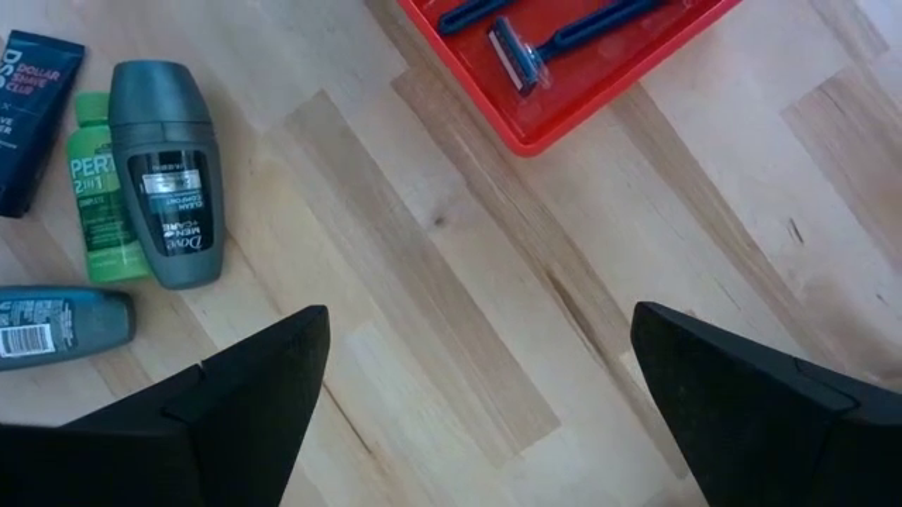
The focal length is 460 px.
(1) Name the side of the black tube at [28, 82] where the grey bottle at [167, 168] is, right or left.
Solution: right
(2) To keep clear of the black tube at [28, 82], which way should the gripper head, left or right, from the camera's view?
Solution: right
